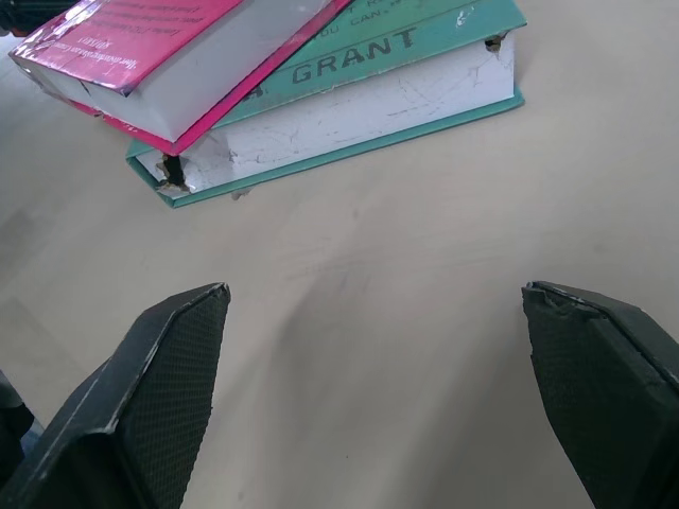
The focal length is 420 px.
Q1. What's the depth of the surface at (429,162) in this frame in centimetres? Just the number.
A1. 16.2

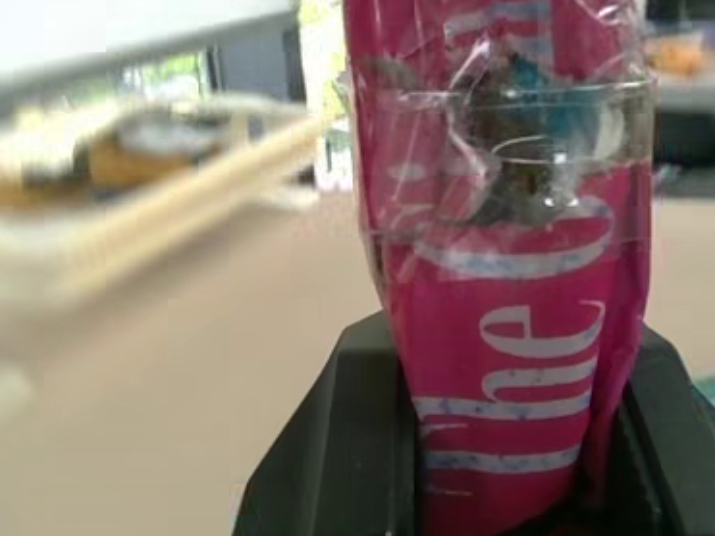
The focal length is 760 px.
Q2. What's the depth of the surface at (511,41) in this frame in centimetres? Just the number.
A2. 5.9

